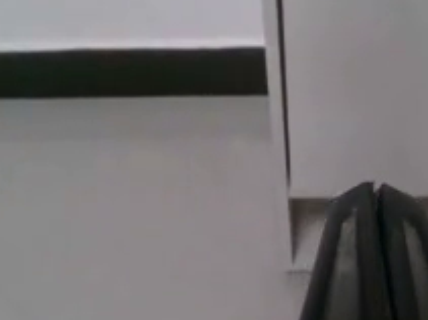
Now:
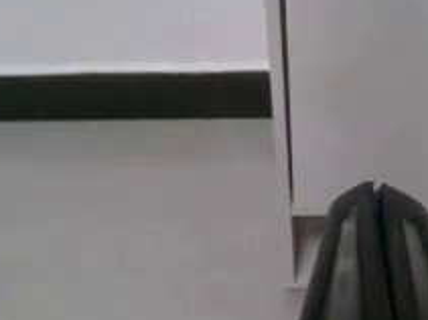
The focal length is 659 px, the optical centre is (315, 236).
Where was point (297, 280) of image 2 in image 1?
[295, 262]
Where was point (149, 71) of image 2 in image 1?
[141, 49]
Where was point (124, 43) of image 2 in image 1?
[115, 19]
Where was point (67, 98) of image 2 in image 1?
[58, 76]
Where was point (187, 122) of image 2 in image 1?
[181, 100]
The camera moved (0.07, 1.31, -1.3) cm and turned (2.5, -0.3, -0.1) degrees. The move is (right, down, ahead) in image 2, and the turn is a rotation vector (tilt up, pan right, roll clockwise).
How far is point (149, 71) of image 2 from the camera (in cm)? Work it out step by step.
Same point in image 1: (141, 49)
Lens distortion: small
Without the rotation = (141, 49) rotated by (-2.5, 0.3, 0.1) degrees = (147, 80)
Shift in y = 80 - 71 = 9 px, too small to triangulate
Estimated depth ≈ 83.1 cm
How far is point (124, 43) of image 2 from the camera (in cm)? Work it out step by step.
Same point in image 1: (115, 19)
Lens distortion: small
Without the rotation = (115, 19) rotated by (-2.5, 0.3, 0.1) degrees = (122, 50)
Shift in y = 50 - 43 = 7 px, too small to triangulate
Estimated depth ≈ 80.2 cm
